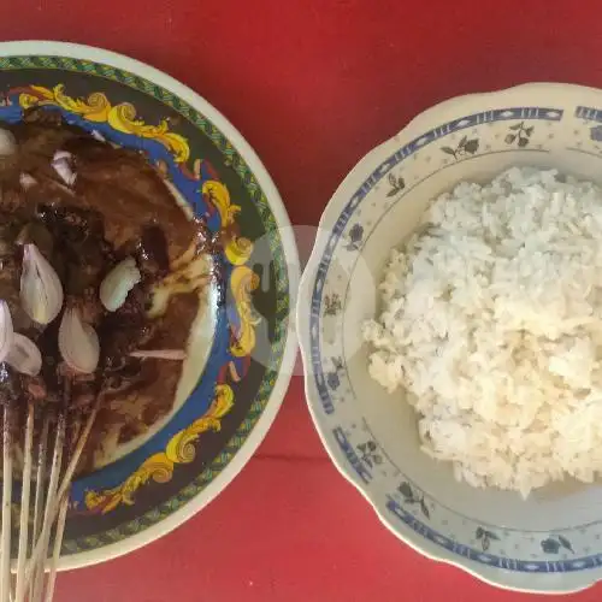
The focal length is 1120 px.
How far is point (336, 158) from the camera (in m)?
0.470
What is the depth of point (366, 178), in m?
0.420
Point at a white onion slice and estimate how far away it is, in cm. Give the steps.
Location: (40, 287)
Edges: (30, 245), (47, 323)
Apparent size = sqrt((47 - 30)**2 + (323 - 245)**2) = 80 px
Real size ~ 3.1 cm
Depth = focal length * real size / apparent size = 1120 * 3.1 / 80 = 43.4 cm
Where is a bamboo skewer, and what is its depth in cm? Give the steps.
Location: (40, 482)
Edges: (33, 547), (46, 417)
Apparent size = sqrt((46 - 33)**2 + (547 - 417)**2) = 131 px
Real size ~ 5.2 cm
Depth = focal length * real size / apparent size = 1120 * 5.2 / 131 = 44.5 cm
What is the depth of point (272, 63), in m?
0.470
